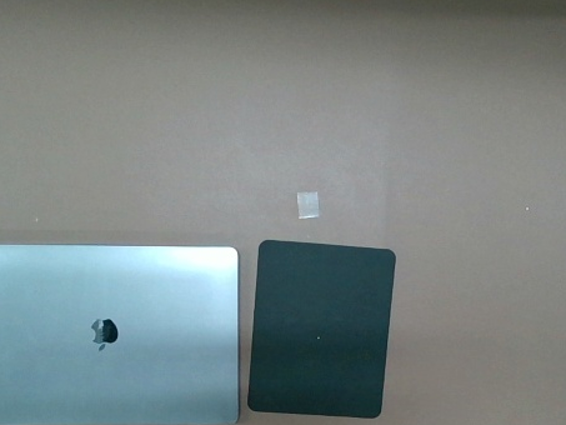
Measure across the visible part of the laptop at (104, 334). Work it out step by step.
Physical size: about 20.9 cm
Edge pixels: (104, 245), (104, 423)
Size in pixels = 423 - 245 = 178 px
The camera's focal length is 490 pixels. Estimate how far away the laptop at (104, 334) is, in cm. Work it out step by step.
Depth = focal length * physical size / size in pixels = 490 * 20.9 / 178 = 57.5 cm
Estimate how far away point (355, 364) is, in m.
0.584
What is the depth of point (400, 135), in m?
0.565
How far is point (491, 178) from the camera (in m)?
0.574
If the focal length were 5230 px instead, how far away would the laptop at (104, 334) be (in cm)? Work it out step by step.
Depth = focal length * physical size / size in pixels = 5230 * 20.9 / 178 = 614.1 cm
